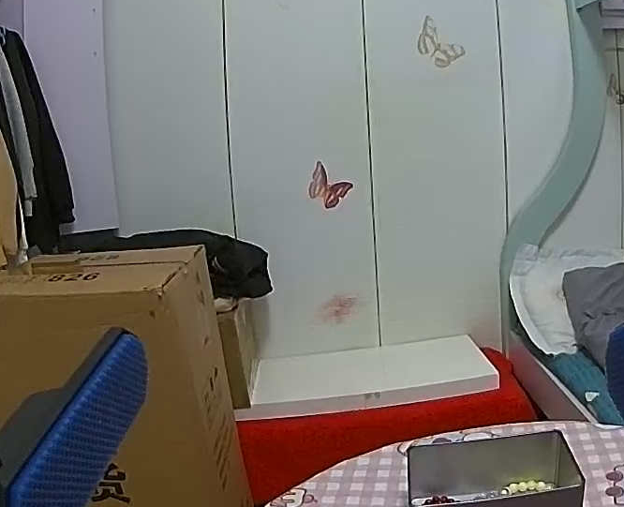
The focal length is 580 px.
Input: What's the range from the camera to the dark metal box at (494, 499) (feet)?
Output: Looks like 1.3 ft.
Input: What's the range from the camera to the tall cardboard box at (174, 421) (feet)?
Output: Looks like 3.3 ft.
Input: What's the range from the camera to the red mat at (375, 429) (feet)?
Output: Looks like 4.5 ft.
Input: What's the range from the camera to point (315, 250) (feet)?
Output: Looks like 5.4 ft.
